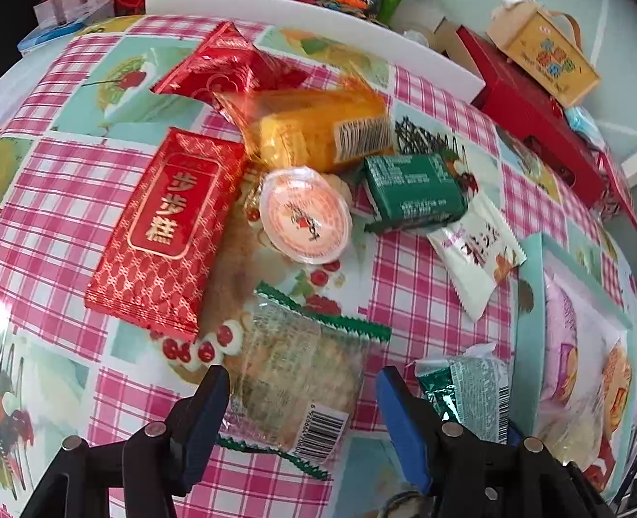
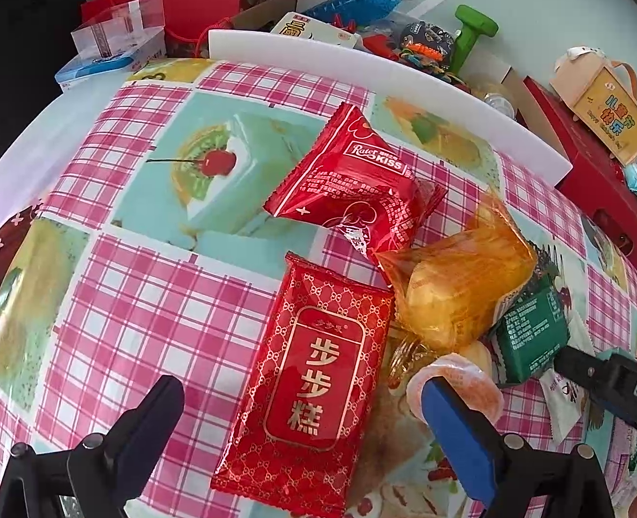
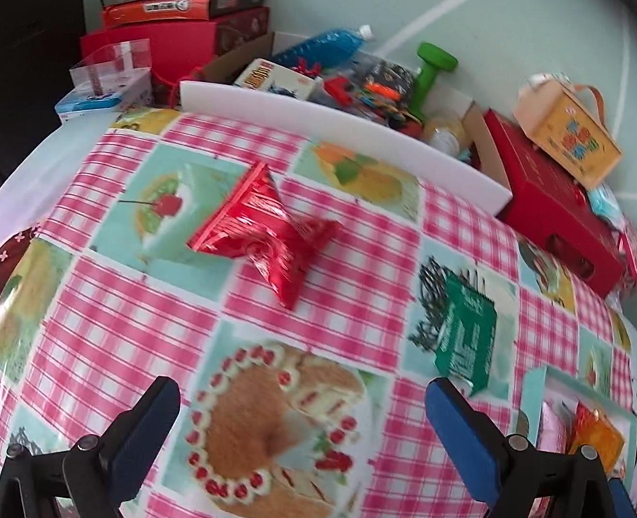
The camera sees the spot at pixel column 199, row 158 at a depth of 23.3 cm.
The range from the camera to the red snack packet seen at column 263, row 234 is 16.5 cm.
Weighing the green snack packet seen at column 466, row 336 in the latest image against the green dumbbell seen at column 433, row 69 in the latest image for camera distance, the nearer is the green snack packet.
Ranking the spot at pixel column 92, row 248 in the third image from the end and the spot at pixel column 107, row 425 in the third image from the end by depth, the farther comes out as the spot at pixel column 92, row 248 in the third image from the end.
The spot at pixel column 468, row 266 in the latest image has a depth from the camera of 24.8 cm.
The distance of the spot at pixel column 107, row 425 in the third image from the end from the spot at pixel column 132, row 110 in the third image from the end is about 19.6 cm.
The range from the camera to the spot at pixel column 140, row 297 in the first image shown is 11.7 cm.
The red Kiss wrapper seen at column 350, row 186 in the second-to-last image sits 12.1 cm from the camera.
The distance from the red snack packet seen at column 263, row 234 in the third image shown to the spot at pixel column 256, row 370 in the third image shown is 8.2 cm.
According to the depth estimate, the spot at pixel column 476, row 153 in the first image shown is 23.8 cm from the camera.
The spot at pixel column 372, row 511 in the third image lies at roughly 13.4 cm from the camera.
